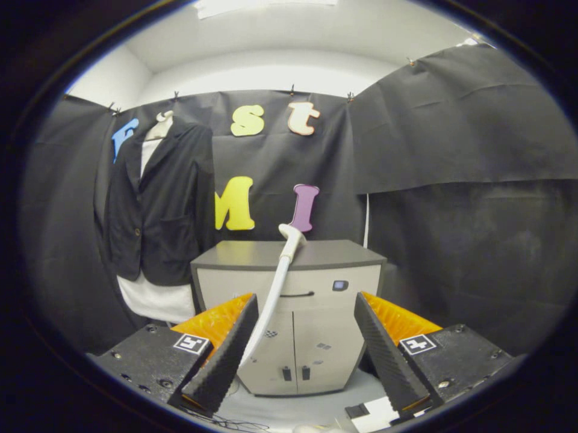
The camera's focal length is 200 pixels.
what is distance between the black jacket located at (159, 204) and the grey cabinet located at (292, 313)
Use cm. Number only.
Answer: 51.5
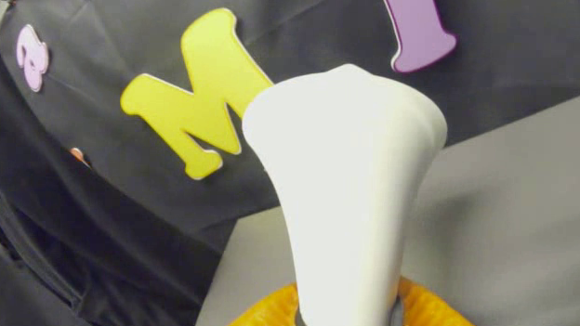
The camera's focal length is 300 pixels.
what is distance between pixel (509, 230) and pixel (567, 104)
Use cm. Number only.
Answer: 22.3
